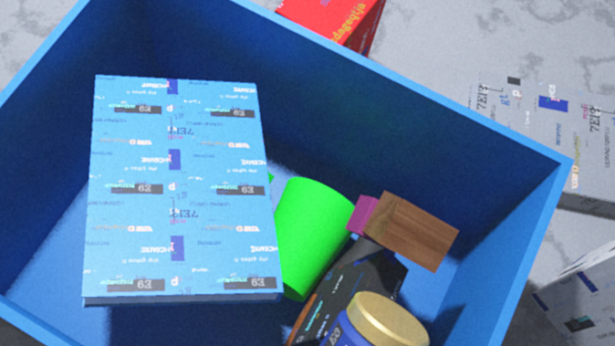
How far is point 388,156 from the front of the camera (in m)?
0.62

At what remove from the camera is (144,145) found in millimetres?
506

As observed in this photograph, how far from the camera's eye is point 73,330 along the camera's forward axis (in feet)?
2.04

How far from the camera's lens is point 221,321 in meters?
0.64

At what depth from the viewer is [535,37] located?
79.9 cm

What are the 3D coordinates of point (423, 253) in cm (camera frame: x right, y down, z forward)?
(8.7, 6.0, 48.7)

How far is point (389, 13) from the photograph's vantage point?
31.27 inches

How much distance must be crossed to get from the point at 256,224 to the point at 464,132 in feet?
0.59

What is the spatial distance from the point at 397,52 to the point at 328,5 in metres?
0.20

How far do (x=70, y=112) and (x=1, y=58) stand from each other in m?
0.22

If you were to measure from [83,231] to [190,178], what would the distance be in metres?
0.22

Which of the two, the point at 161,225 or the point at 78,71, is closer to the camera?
the point at 161,225

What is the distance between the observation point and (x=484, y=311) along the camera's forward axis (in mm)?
486

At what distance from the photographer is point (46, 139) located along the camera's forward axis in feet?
1.81

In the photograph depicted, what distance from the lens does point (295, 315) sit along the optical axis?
2.119ft

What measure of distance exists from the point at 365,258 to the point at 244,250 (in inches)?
4.88

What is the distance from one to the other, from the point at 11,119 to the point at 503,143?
38.3 cm

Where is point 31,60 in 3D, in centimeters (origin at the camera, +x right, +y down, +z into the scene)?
(-21.3, -8.6, 48.3)

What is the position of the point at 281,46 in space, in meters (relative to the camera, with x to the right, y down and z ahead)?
(-0.022, -0.108, 0.541)
